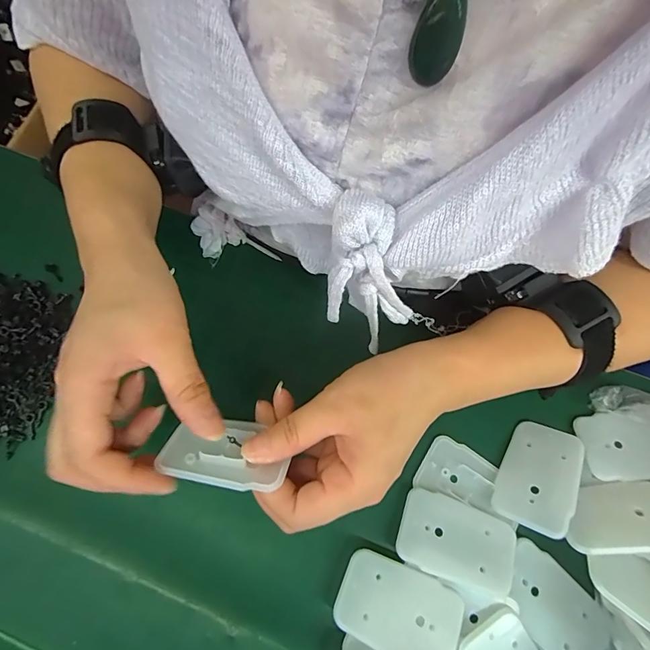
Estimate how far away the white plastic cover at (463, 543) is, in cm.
24.7
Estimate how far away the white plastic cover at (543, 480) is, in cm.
26.5
